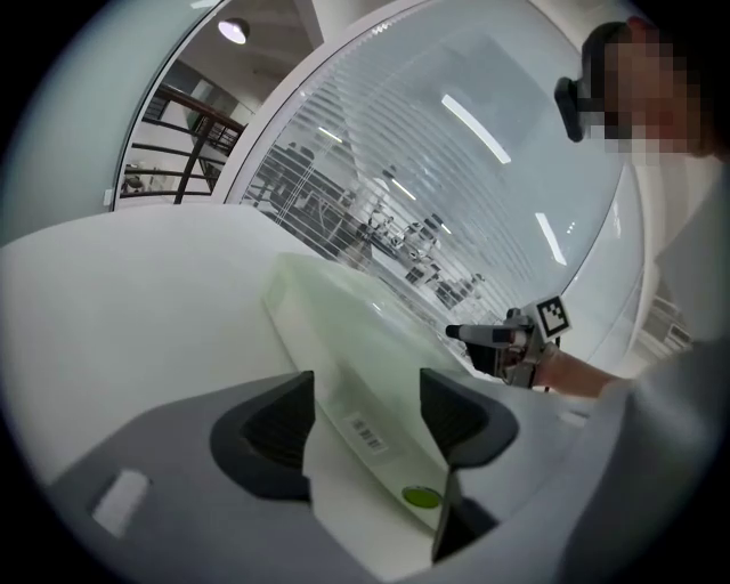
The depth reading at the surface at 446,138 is thirty-one centimetres.
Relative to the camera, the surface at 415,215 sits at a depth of thirty-nine centimetres.
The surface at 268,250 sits twenty-five centimetres from the camera.
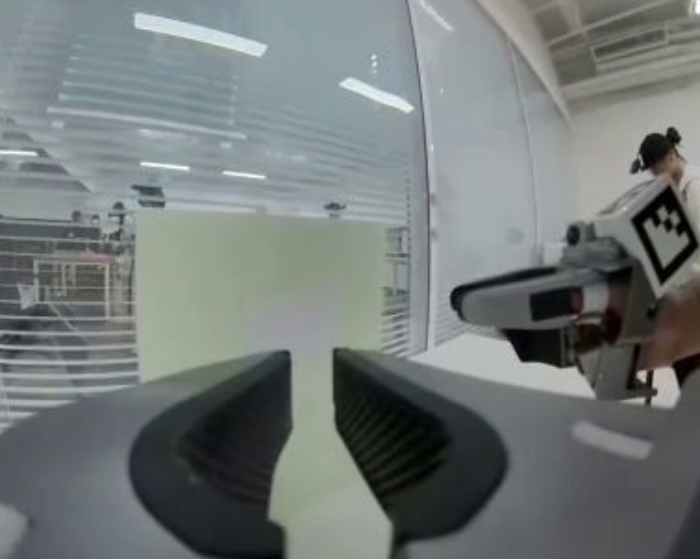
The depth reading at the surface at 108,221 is thirty centimetres.
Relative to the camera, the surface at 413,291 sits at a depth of seventy-four centimetres.
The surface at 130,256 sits thirty-three centimetres from the camera.
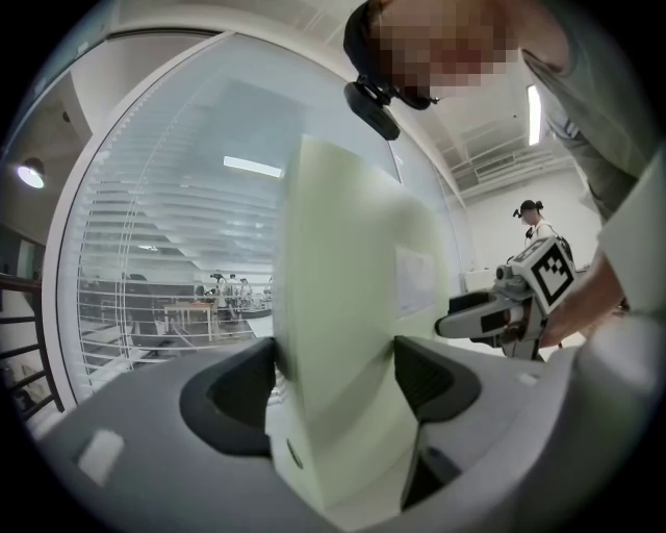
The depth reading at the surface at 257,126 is thirty-two centimetres.
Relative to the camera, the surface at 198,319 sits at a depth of twenty-two centimetres.
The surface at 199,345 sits twenty-one centimetres from the camera.
